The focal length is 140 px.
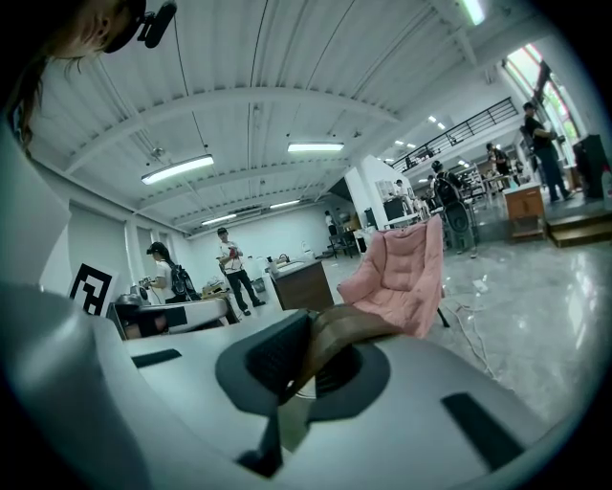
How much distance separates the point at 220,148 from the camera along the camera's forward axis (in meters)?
1.93

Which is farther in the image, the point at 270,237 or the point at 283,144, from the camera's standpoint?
the point at 270,237

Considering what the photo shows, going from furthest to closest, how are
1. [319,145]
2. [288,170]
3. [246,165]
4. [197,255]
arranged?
[197,255], [288,170], [246,165], [319,145]

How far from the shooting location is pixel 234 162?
2.44 meters

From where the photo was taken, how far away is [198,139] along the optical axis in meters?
1.53

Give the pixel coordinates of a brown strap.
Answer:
(346, 327)

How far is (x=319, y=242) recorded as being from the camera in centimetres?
486.8

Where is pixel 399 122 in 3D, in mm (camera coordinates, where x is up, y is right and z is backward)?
(2398, 1846, -2137)

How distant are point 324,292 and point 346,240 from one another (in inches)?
135.47

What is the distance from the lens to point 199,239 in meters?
4.24

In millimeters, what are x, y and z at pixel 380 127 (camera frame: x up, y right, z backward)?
(2518, 1596, -2513)

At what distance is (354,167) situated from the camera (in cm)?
371.7

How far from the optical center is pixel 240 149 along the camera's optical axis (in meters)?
2.16

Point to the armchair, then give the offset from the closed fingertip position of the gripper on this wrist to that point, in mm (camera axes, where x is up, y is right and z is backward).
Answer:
(398, 272), offset (-186, 706, -894)

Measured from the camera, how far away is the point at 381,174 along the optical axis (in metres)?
3.85

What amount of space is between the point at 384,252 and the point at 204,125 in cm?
261.7

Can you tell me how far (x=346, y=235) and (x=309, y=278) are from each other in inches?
137.28

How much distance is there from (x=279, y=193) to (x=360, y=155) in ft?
8.99

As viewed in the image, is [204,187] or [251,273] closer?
[204,187]
